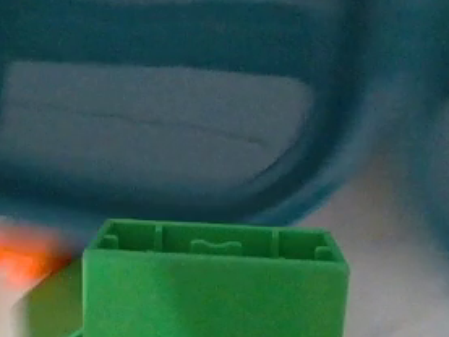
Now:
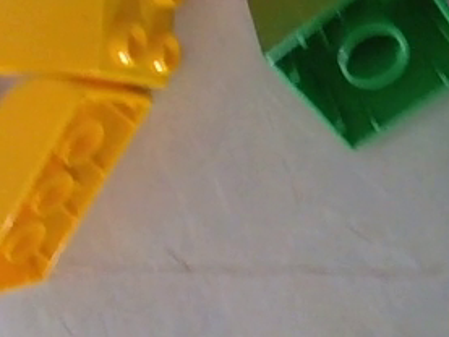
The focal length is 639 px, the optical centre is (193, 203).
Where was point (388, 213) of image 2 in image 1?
out of view
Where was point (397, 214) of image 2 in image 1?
out of view
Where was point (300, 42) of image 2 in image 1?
out of view
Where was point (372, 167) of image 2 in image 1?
out of view
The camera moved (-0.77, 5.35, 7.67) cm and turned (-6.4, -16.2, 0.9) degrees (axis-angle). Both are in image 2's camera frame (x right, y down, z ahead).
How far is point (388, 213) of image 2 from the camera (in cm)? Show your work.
Match in image 1: out of view, so can't triangulate
Depth ~ 14.2 cm
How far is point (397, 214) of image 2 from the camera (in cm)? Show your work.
Match in image 1: out of view, so can't triangulate
Depth ~ 14.1 cm
